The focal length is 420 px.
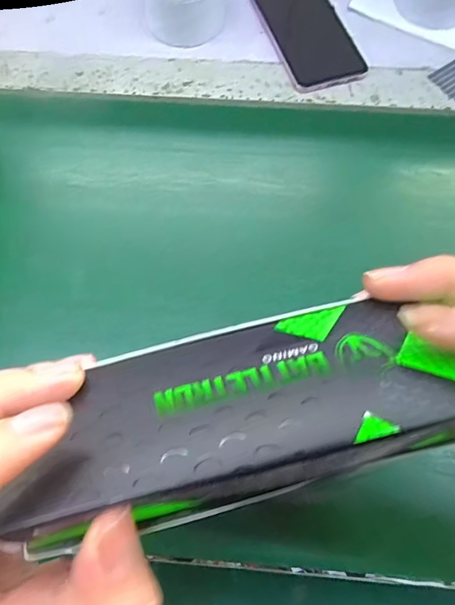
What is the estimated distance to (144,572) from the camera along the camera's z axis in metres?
0.109

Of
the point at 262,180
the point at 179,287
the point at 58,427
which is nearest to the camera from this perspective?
the point at 58,427

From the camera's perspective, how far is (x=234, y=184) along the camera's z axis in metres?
0.392

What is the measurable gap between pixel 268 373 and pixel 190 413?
27mm

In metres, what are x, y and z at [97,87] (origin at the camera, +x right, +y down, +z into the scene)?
(-0.129, -0.209, 0.428)

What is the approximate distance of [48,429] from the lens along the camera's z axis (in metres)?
0.101

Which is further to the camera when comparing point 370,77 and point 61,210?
point 370,77

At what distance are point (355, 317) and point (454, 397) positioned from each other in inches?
1.60

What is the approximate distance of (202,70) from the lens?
44.3 cm

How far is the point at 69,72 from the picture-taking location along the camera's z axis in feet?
1.418

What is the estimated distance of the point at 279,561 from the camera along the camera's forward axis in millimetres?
288

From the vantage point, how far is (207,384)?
127 millimetres

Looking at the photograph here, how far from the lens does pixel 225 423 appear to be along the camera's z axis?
0.378 feet

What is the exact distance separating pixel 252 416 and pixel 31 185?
348 mm

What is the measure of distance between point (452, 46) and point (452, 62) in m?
0.029

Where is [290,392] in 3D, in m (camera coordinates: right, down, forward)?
(0.018, 0.026, 0.122)

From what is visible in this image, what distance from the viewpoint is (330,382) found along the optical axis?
0.408 ft

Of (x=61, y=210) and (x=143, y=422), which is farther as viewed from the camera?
(x=61, y=210)

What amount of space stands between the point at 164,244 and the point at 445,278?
0.265m

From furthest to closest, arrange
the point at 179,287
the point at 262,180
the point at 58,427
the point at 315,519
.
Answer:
the point at 262,180 > the point at 179,287 > the point at 315,519 > the point at 58,427

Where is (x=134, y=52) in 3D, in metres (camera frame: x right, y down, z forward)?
(-0.096, -0.251, 0.449)

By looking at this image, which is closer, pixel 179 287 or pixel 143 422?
pixel 143 422

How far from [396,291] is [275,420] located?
0.206ft
